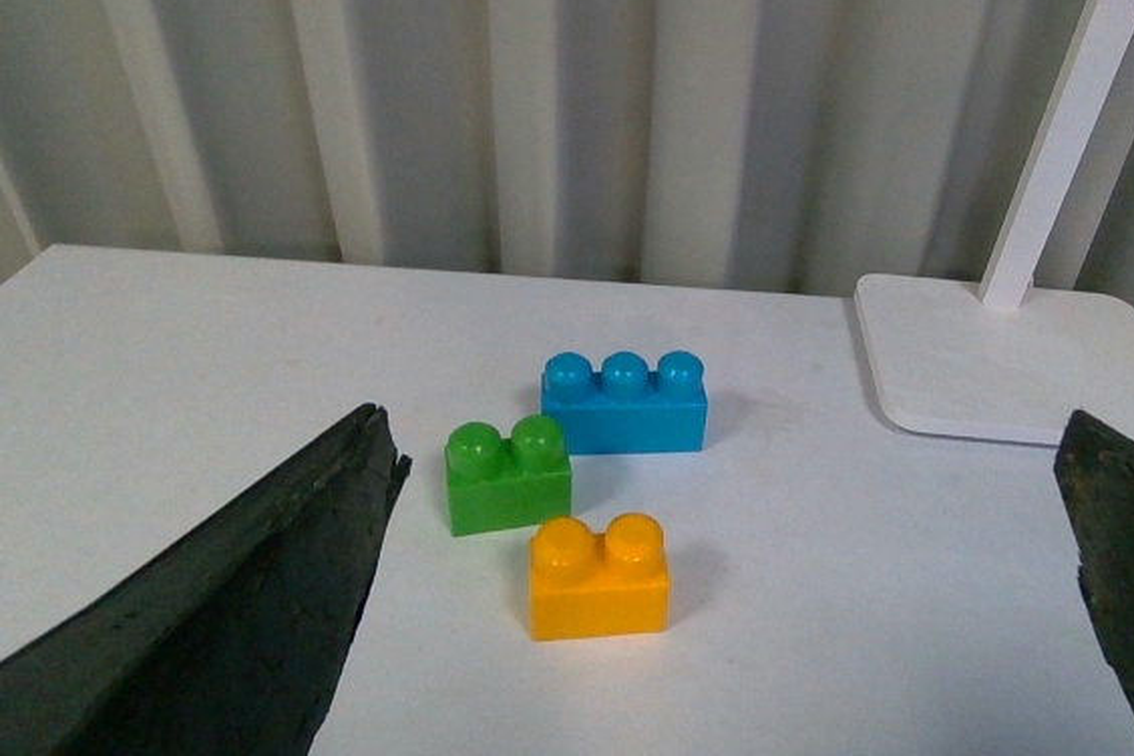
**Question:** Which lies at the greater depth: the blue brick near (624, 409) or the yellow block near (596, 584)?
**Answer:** the blue brick

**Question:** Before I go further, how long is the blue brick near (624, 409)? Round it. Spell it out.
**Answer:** four inches

